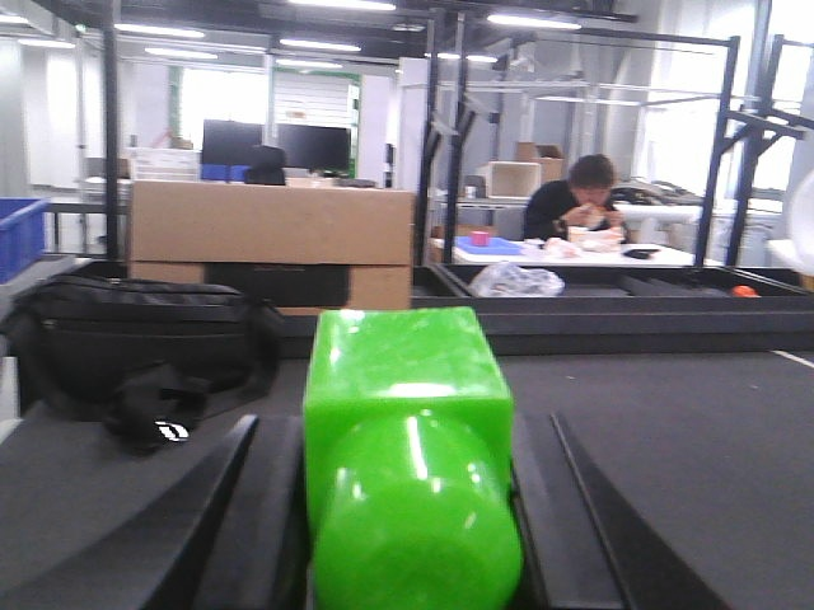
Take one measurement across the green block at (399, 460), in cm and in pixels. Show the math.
True size ≈ 3.0 cm
Opposite edges: (305, 463), (511, 457)
Apparent size = √((511 − 305)² + (463 − 457)²) = 206 px
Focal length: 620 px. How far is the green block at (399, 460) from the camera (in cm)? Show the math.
Depth = focal length × true size ÷ apparent size = 620 × 3.0 ÷ 206 = 9.0 cm
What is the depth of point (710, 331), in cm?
116.0
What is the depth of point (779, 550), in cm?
59.1
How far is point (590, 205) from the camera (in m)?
2.60
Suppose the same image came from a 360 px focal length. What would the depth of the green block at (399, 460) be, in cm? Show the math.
Depth = focal length × true size ÷ apparent size = 360 × 3.0 ÷ 206 = 5.2 cm
